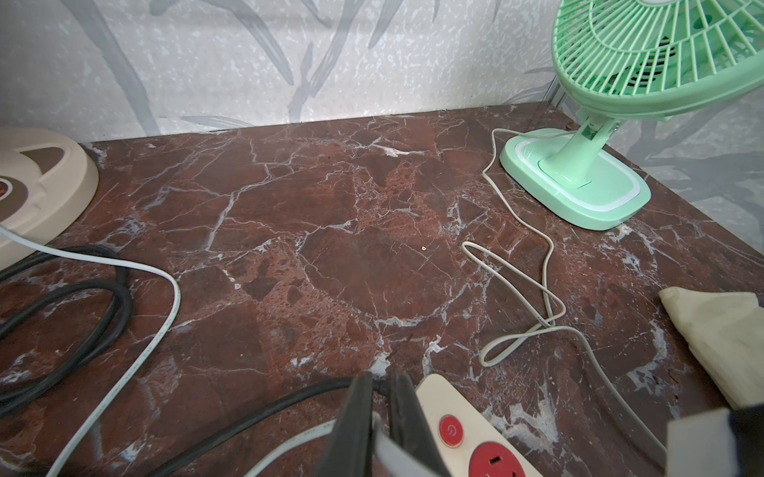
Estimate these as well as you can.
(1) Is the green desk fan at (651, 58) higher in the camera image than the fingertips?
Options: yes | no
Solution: yes
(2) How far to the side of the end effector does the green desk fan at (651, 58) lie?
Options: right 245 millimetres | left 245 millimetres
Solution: right 245 millimetres
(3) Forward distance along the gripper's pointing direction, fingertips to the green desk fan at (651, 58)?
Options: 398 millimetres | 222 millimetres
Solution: 222 millimetres
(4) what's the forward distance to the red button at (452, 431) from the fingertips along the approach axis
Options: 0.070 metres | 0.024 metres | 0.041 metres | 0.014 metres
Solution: 0.041 metres
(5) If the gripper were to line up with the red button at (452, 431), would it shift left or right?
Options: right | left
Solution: right
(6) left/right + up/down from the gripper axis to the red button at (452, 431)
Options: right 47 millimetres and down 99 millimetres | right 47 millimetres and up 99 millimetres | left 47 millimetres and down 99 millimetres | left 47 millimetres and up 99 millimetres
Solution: right 47 millimetres and down 99 millimetres
